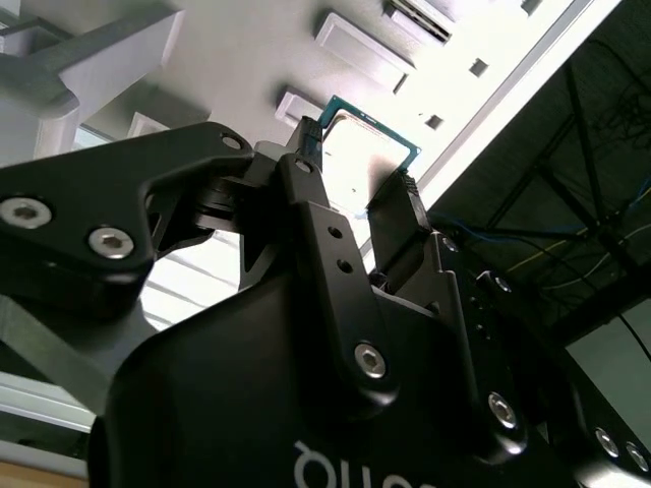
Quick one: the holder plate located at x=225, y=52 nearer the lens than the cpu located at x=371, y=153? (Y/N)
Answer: N
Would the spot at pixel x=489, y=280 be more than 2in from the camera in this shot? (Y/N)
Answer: Y
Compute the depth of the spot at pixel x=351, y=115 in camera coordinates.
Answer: 5.6in
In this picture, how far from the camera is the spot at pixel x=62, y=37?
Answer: 8.6in
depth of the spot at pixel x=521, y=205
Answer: 48.9in
